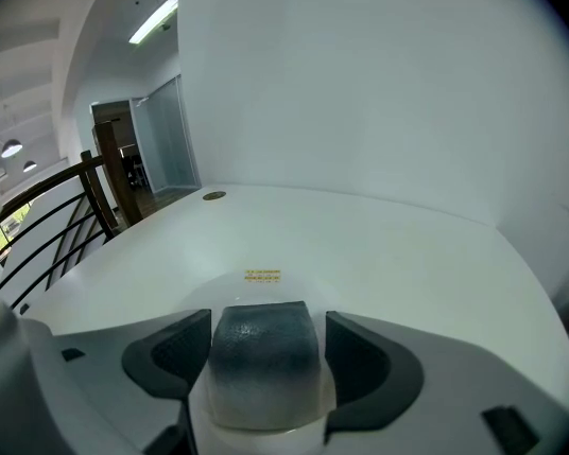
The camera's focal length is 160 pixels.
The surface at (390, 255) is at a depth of 18.3 cm.
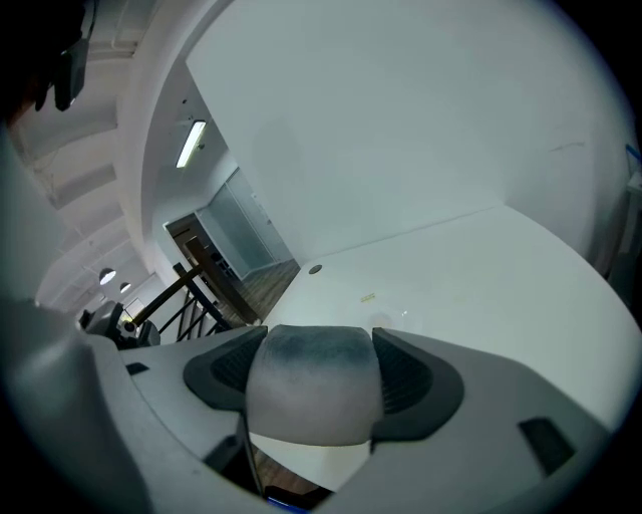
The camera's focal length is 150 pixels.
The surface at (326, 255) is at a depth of 64.8 cm.
